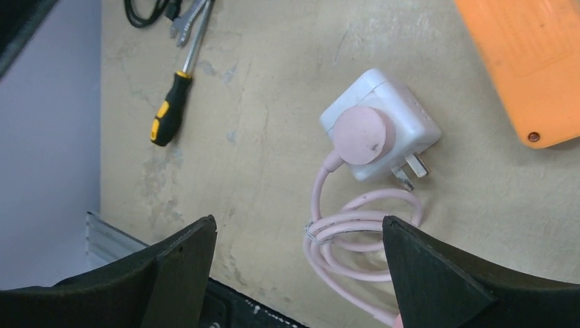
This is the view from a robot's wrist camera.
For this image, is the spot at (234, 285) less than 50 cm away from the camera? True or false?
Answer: true
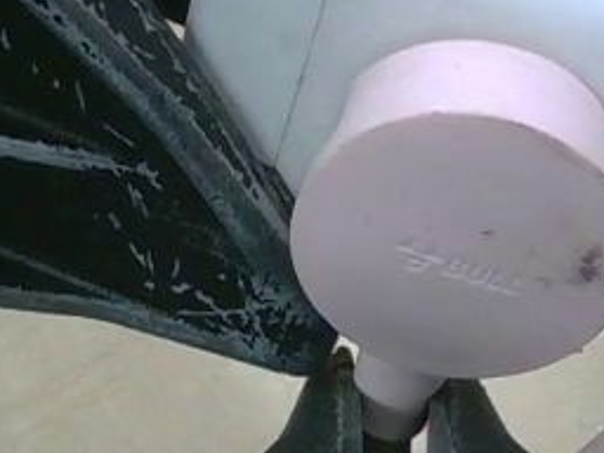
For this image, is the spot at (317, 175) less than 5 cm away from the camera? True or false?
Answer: false
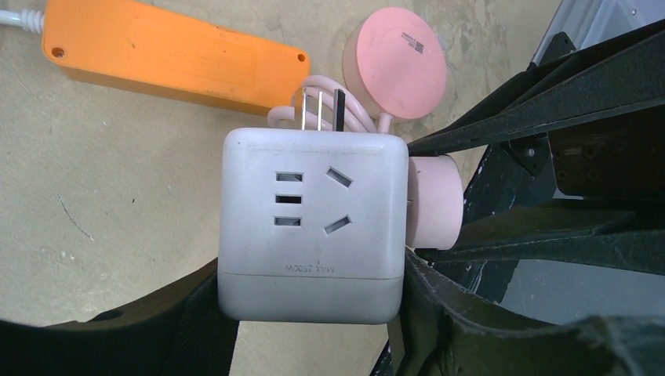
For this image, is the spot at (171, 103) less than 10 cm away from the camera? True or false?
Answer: false
